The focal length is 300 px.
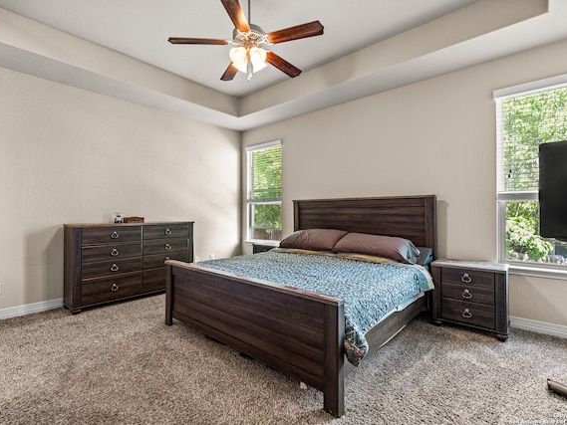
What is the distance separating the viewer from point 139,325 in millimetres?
2752

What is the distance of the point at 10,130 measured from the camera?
2990mm

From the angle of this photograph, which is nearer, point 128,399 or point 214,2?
point 128,399

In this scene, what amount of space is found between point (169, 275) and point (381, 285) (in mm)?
1873

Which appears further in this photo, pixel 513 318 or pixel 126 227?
pixel 126 227

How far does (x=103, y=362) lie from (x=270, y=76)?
11.6 feet

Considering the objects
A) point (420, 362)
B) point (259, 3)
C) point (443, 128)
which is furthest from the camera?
point (443, 128)

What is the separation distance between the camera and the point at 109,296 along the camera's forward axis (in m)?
3.30

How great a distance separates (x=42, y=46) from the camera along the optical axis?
2.71m

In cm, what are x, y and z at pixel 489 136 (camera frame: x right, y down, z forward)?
(204, -75, 298)

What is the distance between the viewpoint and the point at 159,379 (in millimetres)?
1892

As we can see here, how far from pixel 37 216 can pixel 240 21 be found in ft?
9.74

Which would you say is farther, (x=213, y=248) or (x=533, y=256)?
(x=213, y=248)

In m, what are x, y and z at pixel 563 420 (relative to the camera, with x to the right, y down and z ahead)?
(1.46, 1.09, 1.58)

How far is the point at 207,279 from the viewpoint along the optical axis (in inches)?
95.0

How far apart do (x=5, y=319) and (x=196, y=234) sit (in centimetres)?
241

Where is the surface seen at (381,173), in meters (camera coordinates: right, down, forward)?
(1.22, -0.49, 3.73)

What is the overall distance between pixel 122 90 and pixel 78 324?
2.65m

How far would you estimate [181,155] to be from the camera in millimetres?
4496

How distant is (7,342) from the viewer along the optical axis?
2.38 meters

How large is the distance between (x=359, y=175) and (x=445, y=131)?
109 cm

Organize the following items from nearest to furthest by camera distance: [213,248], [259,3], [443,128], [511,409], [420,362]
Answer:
[511,409] → [420,362] → [259,3] → [443,128] → [213,248]

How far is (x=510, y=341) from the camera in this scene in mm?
2503
